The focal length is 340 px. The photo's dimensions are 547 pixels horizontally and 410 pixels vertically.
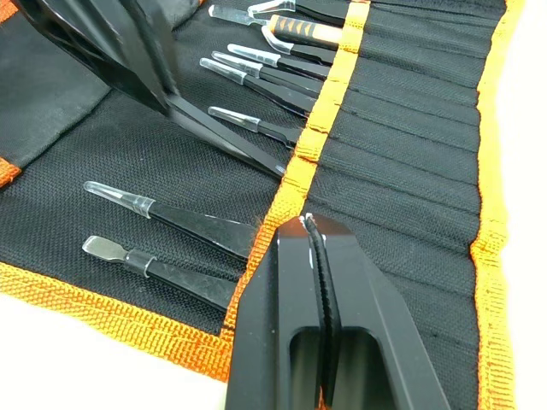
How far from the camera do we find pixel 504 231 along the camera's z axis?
0.359ft

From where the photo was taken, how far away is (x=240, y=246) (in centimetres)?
10.3

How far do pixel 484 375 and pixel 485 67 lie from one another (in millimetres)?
144

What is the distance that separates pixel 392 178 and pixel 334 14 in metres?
0.106

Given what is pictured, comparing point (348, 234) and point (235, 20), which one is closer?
point (348, 234)

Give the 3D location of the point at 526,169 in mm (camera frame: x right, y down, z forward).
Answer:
(93, -12, 122)

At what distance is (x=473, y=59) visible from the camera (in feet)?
0.547

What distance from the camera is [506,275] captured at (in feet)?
0.335

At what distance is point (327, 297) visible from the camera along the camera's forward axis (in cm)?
6.2

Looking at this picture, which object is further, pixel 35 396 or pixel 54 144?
pixel 54 144

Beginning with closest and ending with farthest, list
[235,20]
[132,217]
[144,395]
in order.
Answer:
[144,395]
[132,217]
[235,20]

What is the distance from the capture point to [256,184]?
0.385 feet

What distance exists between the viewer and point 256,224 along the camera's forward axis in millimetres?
109

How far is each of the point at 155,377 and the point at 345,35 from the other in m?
0.167

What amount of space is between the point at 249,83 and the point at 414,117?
0.243 ft

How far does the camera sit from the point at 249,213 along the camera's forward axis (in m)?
0.112

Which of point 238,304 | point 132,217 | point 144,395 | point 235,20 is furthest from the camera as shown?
point 235,20

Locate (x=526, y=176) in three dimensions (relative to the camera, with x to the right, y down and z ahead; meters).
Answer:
(0.092, -0.010, 0.121)

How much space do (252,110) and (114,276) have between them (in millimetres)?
86

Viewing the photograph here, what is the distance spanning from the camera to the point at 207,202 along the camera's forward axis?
0.116 meters

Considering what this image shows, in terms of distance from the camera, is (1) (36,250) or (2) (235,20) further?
(2) (235,20)

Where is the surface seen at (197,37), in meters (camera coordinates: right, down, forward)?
(-0.039, -0.086, 0.171)

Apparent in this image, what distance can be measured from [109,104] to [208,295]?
3.76 inches
